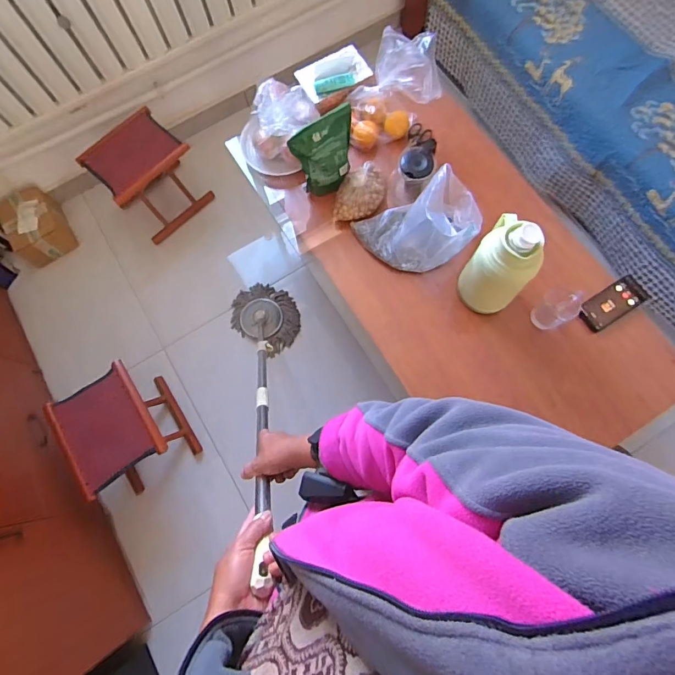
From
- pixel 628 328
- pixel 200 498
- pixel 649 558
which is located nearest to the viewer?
pixel 649 558

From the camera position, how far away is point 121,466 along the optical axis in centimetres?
114.3

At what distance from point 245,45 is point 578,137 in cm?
113.2

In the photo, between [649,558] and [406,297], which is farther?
[406,297]

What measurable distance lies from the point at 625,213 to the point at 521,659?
1471mm

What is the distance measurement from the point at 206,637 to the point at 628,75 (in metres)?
1.54

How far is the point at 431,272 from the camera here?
107.2 cm

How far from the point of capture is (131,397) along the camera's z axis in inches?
46.20

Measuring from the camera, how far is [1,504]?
98.6 cm

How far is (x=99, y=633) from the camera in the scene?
1080 mm

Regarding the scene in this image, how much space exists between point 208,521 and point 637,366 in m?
1.27

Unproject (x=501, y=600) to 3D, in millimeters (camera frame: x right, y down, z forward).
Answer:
(75, 120, 193)

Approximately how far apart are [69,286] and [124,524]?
2.822ft

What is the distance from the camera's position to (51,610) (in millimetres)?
994

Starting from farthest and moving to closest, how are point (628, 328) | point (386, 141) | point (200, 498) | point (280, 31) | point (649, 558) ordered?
point (280, 31)
point (200, 498)
point (386, 141)
point (628, 328)
point (649, 558)

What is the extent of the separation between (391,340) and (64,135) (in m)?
1.31

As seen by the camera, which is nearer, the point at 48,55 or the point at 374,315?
the point at 374,315

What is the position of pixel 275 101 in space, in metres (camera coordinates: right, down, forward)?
(-0.148, -0.558, 1.005)

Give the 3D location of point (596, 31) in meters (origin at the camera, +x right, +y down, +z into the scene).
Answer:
(0.750, -0.889, 1.231)

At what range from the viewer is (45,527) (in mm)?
1043

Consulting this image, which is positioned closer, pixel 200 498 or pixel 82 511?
pixel 82 511

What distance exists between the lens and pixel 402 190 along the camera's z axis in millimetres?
1098

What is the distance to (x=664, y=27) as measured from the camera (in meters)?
1.20
